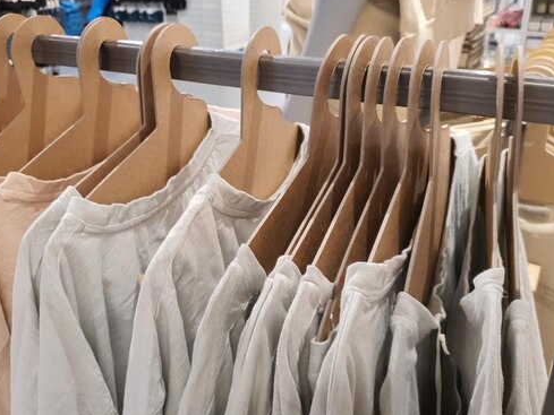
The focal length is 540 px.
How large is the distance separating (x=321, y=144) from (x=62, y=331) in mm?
381

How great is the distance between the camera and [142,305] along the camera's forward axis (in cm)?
55

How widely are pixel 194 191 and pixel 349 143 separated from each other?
0.83ft

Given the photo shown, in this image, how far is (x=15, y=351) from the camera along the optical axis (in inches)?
24.2

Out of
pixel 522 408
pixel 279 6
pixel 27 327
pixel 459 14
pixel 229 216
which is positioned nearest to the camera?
pixel 522 408

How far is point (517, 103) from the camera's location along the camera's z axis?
0.58 meters

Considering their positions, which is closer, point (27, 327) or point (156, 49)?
point (27, 327)

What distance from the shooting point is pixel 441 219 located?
72 centimetres

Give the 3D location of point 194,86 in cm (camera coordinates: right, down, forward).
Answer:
(-74, -108, 477)

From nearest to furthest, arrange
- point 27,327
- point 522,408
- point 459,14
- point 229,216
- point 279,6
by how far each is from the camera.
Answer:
point 522,408, point 27,327, point 229,216, point 459,14, point 279,6

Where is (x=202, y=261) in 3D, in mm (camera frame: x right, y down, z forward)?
(-89, 65, 647)

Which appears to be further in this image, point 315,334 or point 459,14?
point 459,14

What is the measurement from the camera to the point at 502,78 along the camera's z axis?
0.58 m

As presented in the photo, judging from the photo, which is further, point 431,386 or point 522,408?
point 431,386

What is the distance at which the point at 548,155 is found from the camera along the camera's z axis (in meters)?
1.14

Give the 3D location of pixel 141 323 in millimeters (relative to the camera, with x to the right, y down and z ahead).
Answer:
(-139, 119, 555)

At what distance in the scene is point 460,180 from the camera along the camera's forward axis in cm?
80

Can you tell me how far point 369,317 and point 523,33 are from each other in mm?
3270

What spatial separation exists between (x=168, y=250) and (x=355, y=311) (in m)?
0.21

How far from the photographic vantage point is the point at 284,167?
84 cm

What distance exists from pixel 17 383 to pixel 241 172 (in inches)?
14.6

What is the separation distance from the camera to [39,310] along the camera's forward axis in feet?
1.98

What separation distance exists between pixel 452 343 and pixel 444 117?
110cm
